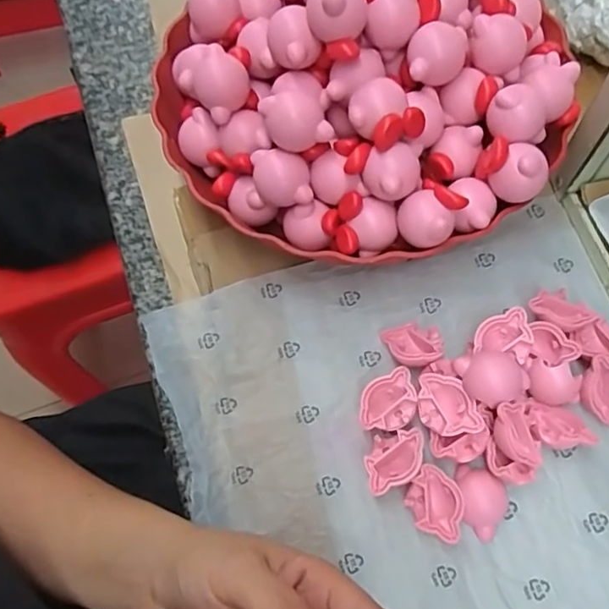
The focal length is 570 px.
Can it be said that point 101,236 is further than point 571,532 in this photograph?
Yes

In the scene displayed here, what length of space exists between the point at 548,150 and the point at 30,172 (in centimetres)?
54.6

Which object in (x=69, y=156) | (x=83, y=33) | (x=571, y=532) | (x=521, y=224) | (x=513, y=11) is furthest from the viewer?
(x=69, y=156)

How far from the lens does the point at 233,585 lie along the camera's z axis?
0.209 m

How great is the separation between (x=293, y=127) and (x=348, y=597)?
21.1cm

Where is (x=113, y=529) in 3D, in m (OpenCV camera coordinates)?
(-0.089, 0.106, 0.269)

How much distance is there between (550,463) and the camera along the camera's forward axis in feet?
0.936

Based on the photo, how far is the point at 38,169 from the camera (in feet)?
2.108

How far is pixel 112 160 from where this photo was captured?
0.390 metres

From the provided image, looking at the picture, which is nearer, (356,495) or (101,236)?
(356,495)

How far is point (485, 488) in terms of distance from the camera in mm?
278

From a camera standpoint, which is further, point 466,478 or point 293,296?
point 293,296

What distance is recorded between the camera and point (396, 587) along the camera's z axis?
0.871 feet

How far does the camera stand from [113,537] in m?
0.265

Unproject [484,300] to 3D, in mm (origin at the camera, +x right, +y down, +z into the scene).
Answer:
(104, -2, 318)

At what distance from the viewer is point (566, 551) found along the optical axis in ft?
0.880

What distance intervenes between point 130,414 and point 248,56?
289 mm

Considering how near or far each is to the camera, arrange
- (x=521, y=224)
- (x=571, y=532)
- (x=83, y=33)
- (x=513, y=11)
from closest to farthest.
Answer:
1. (x=571, y=532)
2. (x=513, y=11)
3. (x=521, y=224)
4. (x=83, y=33)

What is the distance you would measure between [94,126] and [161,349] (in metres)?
0.173

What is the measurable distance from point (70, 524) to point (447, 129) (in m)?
0.276

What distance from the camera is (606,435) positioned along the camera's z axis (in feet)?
0.946

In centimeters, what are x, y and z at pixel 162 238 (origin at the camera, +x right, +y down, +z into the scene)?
(-8.7, -4.0, 36.1)

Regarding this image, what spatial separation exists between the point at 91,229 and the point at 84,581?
1.505 feet
